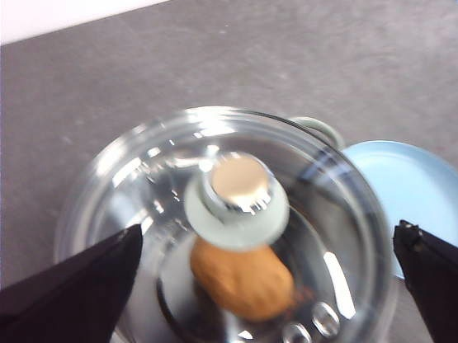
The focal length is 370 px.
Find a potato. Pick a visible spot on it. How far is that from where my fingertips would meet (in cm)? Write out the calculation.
Where the fingertips would meet: pixel (269, 234), depth ≈ 13.3 cm
Potato: pixel (241, 280), depth ≈ 29.5 cm
Forward = object depth − fingertip depth = 29.5 − 13.3 = 16.2 cm
Right of the fingertips ≈ -2.3 cm
Down from the fingertips ≈ 6.9 cm
Total distance = √(forward² + right² + down²) = √(16.2² + (-2.3)² + 6.9²) = 17.8 cm
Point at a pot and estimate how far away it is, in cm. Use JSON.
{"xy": [224, 241], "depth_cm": 24.5}
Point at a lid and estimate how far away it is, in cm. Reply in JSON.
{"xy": [149, 175], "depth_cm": 32.5}
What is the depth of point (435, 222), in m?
0.472
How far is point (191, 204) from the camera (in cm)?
25.7
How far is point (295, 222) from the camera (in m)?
0.386
